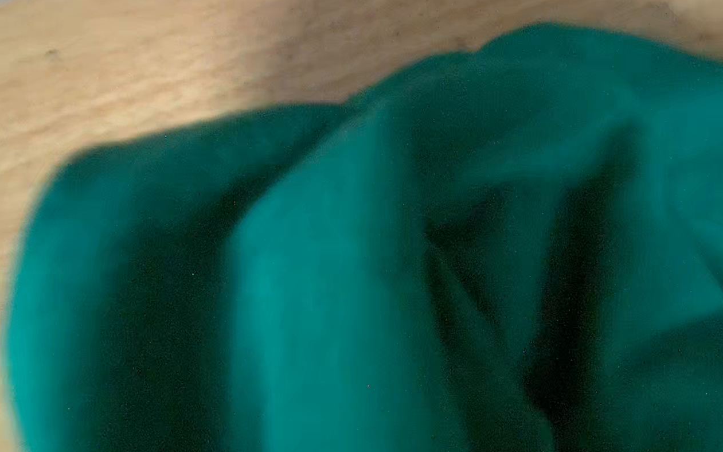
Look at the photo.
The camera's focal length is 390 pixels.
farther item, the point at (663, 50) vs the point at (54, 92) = the point at (54, 92)
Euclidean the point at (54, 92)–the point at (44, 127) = 1.1 cm
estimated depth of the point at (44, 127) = 13.5 cm
